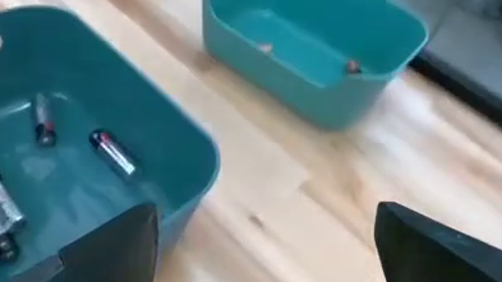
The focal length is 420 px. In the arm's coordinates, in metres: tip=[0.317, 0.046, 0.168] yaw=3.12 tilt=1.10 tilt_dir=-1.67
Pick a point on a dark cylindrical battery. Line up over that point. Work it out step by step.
Dark cylindrical battery: pixel (45, 126)
Spot straight below the gripper: below the picture
Gap right in the picture ≈ -0.128 m
Gap up in the picture ≈ 0.164 m
Picture right, in the arm's axes = (cos(yaw), sin(yaw)) = (cos(3.12), sin(3.12)) = (-1.000, 0.022)
Picture up, in the arm's axes = (-sin(yaw), cos(yaw)) = (-0.022, -1.000)
Move = gap right × picture right + gap up × picture up = -0.128 × (-1.000, 0.022) + 0.164 × (-0.022, -1.000) = (0.124, -0.167) m
Target = tip + move = (0.317, 0.046) + (0.124, -0.167) = (0.441, -0.121) m
Distance to move = √(0.124² + (-0.167)²) = 0.208 m
Lined up to begin with (within 0.02 m)? 0.208 ≥ 0.02, so no
